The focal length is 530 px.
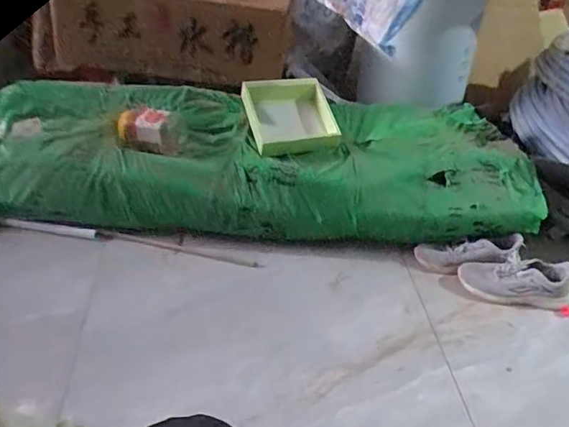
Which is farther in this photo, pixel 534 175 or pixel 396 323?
pixel 534 175

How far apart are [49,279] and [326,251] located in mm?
694

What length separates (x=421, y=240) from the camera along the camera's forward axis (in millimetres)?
1407

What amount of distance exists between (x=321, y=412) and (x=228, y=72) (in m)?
0.980

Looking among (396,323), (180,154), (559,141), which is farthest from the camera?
(559,141)

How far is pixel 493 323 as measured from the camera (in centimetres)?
127.2

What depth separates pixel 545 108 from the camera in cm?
171.7

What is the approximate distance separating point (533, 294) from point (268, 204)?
710 mm

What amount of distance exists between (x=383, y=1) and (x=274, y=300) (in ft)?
2.620

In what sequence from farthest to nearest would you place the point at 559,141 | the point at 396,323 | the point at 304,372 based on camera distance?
the point at 559,141, the point at 396,323, the point at 304,372

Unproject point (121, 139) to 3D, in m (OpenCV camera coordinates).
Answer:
(-0.415, -0.190, 1.390)

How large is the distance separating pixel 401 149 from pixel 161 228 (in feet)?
2.272

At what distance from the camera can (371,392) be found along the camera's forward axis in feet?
3.597

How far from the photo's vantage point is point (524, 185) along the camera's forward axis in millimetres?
1419

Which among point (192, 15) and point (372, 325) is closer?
point (372, 325)

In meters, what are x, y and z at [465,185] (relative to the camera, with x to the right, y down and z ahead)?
(0.491, -0.077, 1.417)

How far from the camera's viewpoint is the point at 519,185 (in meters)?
1.420

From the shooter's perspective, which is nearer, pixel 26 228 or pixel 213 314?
pixel 213 314

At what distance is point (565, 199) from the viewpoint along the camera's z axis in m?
1.547

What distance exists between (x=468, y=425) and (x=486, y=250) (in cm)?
48.8

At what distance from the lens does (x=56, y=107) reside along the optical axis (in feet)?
4.587

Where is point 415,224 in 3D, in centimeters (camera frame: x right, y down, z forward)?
(34.1, 2.9, 136.4)

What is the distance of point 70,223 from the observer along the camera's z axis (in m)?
1.445
